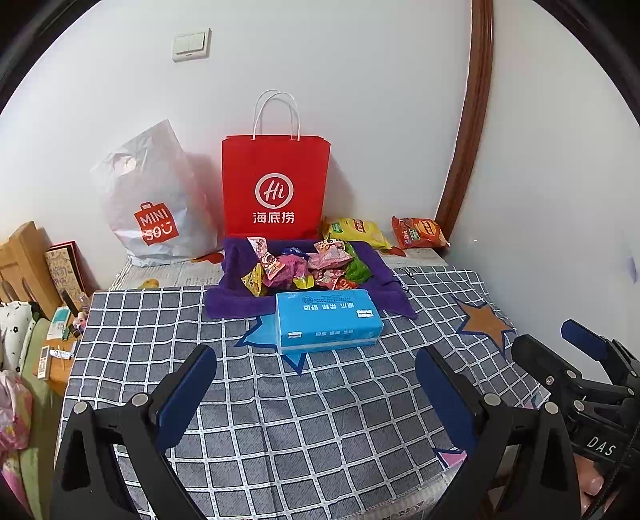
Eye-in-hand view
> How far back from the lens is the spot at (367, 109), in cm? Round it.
around 51 centimeters
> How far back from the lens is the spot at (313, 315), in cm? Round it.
around 35 centimeters
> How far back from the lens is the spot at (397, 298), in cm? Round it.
around 45 centimeters
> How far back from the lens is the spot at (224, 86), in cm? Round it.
around 41 centimeters
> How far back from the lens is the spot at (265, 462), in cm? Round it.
around 22 centimeters
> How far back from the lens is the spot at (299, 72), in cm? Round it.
around 42 centimeters
